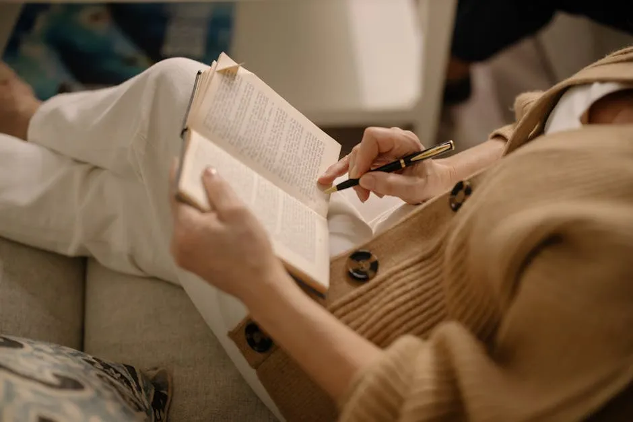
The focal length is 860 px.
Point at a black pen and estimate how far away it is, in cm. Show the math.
Location: (401, 163)
Opposite edges: (325, 192), (453, 143)
Span in the image = √((453 − 325)² + (192 − 143)²) = 137 px
Physical span ≈ 13.5 cm
Depth = focal length × physical span / span in the image = 860 × 13.5 / 137 = 84.7 cm
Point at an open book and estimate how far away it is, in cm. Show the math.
Location: (262, 162)
Opposite edges: (205, 71), (328, 285)
Span in the image = √((328 − 205)² + (285 − 71)²) = 247 px
Physical span ≈ 22.3 cm
Depth = focal length × physical span / span in the image = 860 × 22.3 / 247 = 77.6 cm
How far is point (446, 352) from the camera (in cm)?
66.7
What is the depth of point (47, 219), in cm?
88.0
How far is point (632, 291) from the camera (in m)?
0.62
